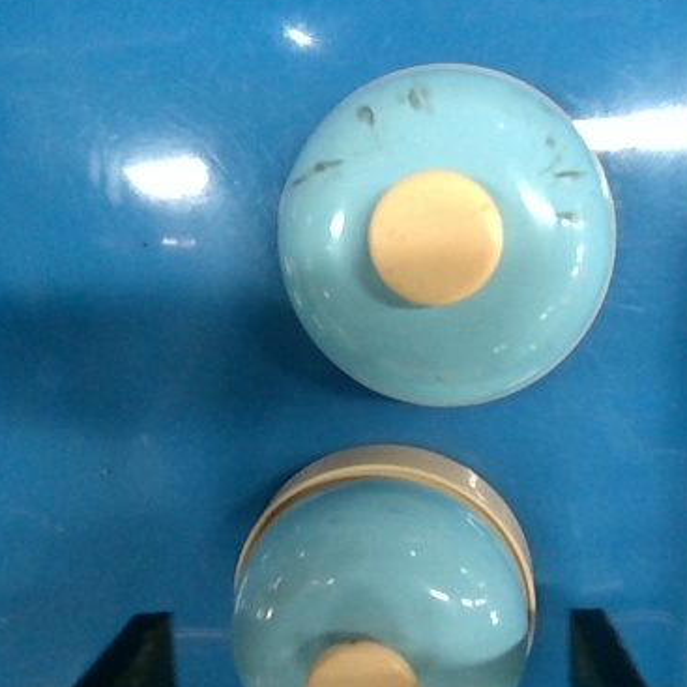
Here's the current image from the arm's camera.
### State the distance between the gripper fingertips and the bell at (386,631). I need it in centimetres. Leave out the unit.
4.3

